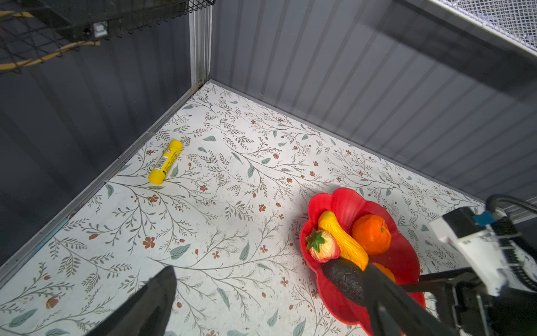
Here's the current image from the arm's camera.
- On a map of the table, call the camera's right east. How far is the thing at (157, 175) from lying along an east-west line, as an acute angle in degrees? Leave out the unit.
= 80
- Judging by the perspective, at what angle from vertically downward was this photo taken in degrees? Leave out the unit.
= 41
